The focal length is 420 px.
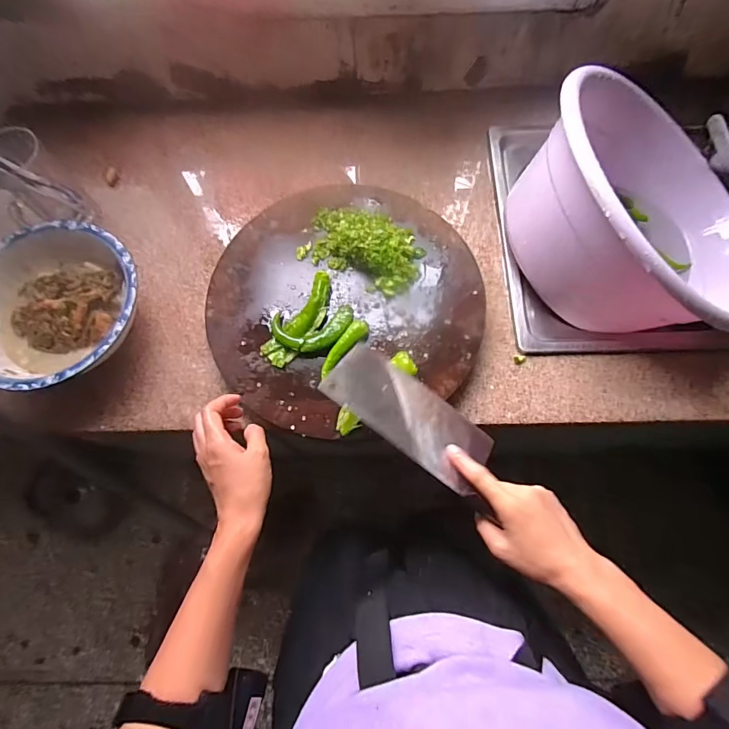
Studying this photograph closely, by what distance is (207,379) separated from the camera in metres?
0.569

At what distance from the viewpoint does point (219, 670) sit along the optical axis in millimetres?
338

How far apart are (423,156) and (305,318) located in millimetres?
353

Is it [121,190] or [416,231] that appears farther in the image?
[121,190]

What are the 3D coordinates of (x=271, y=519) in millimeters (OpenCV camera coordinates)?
(-193, 324, 878)

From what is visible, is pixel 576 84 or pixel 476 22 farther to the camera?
pixel 476 22

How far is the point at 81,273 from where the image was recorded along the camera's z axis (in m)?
0.569

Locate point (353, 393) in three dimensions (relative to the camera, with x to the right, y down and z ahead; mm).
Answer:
(-12, 31, 450)

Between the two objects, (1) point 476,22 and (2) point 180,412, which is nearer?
(2) point 180,412

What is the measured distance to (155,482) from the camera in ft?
3.986

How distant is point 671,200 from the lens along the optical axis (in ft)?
2.134

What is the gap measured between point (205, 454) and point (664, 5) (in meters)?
0.841

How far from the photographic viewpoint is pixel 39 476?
1082 millimetres

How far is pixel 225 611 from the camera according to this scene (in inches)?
13.94

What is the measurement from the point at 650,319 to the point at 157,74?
32.92 inches

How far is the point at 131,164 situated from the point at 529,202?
2.059 feet

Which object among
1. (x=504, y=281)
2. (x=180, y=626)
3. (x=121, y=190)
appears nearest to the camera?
(x=180, y=626)

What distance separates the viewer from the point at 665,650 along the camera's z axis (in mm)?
325

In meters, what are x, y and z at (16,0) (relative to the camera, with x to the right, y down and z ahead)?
(-0.501, -0.524, 0.605)

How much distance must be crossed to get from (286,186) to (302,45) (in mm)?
209

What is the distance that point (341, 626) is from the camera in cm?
39.3

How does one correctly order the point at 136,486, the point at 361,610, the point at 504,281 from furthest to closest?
the point at 136,486 → the point at 504,281 → the point at 361,610

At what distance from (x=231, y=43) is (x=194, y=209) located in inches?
10.19
